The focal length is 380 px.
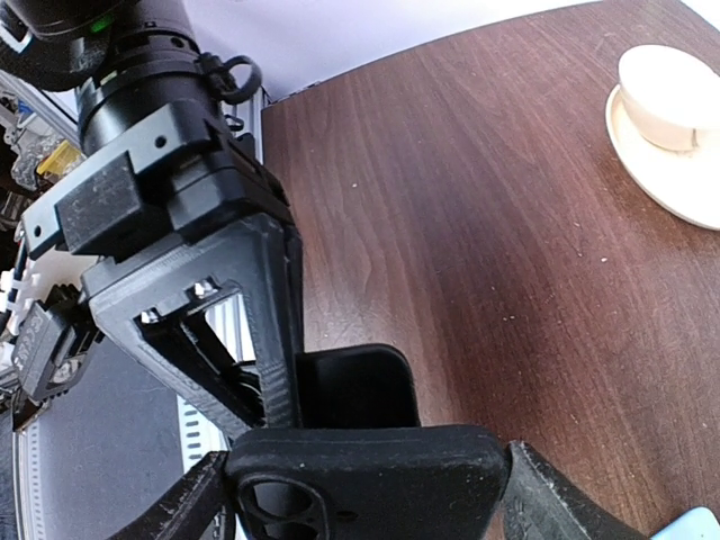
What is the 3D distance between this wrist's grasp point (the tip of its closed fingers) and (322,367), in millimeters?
40

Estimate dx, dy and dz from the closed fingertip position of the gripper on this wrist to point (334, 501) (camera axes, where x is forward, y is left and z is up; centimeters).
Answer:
(-0.9, 0.9, -0.4)

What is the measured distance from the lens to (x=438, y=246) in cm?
32.4

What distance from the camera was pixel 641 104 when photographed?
0.246m

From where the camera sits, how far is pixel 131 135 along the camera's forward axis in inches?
2.97

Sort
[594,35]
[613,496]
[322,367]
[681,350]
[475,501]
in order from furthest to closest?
1. [594,35]
2. [681,350]
3. [613,496]
4. [322,367]
5. [475,501]

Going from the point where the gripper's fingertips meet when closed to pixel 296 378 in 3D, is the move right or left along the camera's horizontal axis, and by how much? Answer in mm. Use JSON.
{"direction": "left", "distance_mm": 23}

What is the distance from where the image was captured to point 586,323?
0.845 feet

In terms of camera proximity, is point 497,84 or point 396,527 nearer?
point 396,527

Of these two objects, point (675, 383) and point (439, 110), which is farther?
point (439, 110)

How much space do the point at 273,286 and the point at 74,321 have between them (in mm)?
87

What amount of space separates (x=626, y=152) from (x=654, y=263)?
0.352ft

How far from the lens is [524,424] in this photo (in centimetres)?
24.4

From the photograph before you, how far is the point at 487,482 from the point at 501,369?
20.1 cm

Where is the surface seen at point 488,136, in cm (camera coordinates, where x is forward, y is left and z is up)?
(35.7, -12.4, 13.1)

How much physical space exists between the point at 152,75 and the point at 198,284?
2.81 inches

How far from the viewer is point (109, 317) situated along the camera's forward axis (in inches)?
3.85

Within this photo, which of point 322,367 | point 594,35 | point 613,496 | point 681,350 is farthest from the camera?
point 594,35

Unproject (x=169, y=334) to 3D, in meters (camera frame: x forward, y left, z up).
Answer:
(0.112, 0.064, -0.022)

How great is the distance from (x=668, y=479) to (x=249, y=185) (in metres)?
0.320

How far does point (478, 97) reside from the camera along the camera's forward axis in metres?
0.383

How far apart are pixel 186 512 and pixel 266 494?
25 mm

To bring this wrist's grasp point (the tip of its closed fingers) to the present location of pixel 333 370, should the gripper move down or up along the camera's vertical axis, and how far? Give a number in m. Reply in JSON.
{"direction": "up", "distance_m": 0.021}

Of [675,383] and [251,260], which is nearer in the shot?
[251,260]

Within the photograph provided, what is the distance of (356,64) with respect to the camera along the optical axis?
1.604 ft

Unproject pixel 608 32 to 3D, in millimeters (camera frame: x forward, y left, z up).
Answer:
(372, -325, 315)

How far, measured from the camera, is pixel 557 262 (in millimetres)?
285
